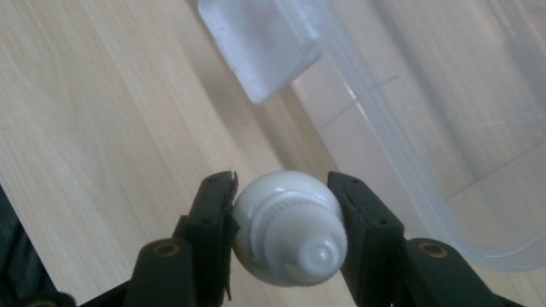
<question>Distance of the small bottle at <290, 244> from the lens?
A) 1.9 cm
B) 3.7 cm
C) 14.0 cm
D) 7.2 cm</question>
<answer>D</answer>
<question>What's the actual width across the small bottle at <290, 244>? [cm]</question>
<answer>2.6 cm</answer>
